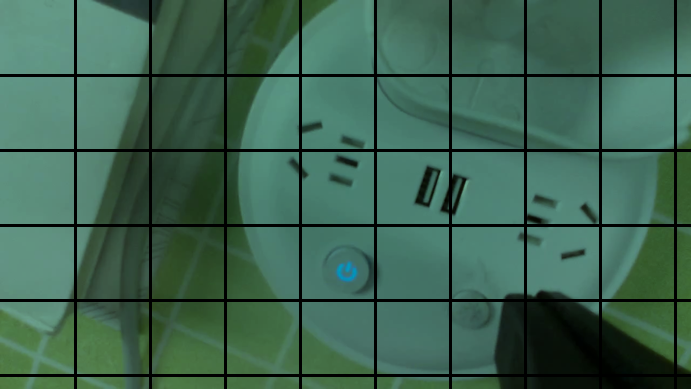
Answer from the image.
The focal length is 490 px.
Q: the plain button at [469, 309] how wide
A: 1.4 centimeters
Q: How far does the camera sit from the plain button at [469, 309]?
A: 16.0 centimeters
